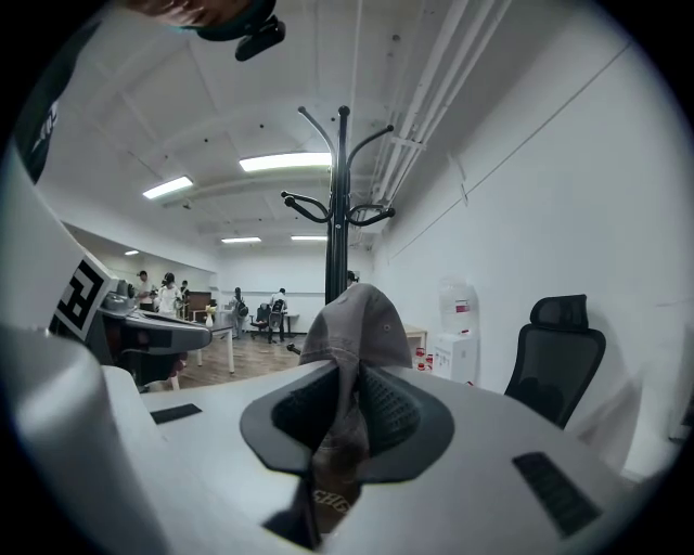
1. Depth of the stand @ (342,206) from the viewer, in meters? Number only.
0.39
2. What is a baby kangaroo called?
A joey
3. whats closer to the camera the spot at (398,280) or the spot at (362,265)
spot at (398,280)
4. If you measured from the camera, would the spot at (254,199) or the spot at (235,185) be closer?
spot at (235,185)
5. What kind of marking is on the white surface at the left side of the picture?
A blocky black-and-white square marker
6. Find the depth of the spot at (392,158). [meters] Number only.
1.70
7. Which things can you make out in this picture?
A cap held in a gripper, a black coat rack, office chairs, a water dispenser, tables, ceiling lights and several people.
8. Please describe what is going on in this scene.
A gripper is holding a greyish-brown cap in front of a black coat rack in a white-walled room. A mesh-backed chair and a water dispenser are on the right. Several people are further back, near tables on a wood-look floor.
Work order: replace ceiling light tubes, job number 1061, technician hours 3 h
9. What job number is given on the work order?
1061
